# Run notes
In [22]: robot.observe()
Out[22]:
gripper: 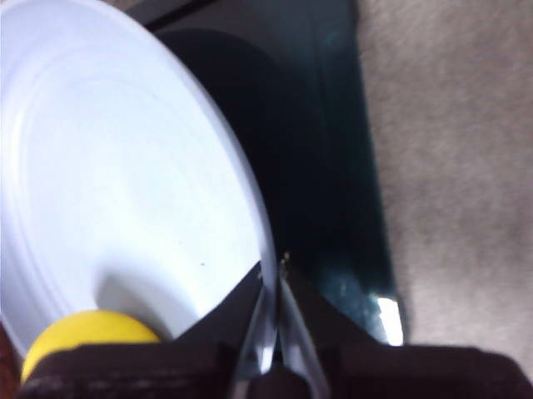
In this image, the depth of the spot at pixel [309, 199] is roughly 135 millimetres.
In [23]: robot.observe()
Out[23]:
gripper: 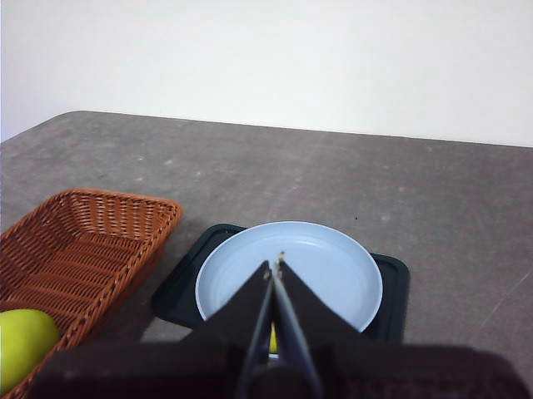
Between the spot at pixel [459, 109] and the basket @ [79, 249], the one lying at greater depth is the spot at pixel [459, 109].
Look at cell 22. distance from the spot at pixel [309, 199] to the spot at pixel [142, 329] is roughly 104 millimetres
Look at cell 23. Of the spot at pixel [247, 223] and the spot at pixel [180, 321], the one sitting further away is the spot at pixel [247, 223].
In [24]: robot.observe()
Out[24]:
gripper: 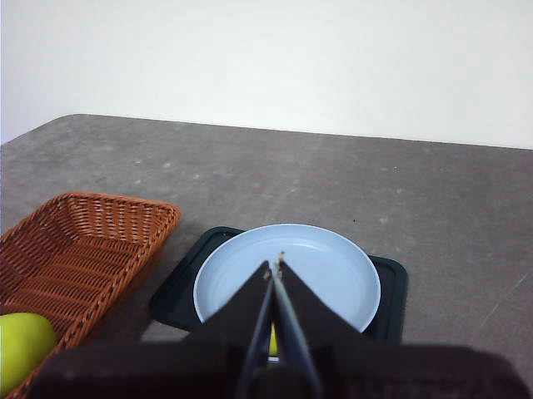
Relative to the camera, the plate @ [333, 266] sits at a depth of 439 millimetres.
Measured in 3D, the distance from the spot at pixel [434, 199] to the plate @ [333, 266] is 223 millimetres.
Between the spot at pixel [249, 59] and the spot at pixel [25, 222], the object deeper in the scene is the spot at pixel [249, 59].
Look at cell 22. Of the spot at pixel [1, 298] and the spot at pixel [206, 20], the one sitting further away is the spot at pixel [1, 298].
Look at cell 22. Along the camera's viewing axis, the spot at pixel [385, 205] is 126 millimetres out.
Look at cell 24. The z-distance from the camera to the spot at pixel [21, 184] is 676 millimetres.
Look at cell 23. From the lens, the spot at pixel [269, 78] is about 757 millimetres away.
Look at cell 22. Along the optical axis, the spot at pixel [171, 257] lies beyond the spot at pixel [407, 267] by 42 millimetres.
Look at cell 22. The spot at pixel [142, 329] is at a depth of 176 millimetres.
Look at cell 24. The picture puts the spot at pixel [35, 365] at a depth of 312 millimetres.
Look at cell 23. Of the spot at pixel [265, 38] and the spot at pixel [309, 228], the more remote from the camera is the spot at pixel [265, 38].
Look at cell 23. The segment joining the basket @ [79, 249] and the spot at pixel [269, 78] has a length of 475 millimetres.
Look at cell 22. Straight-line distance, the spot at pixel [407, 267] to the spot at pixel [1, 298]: 219 millimetres.
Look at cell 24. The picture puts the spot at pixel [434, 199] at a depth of 560 millimetres.
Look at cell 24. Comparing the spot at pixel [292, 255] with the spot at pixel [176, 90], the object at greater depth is the spot at pixel [176, 90].
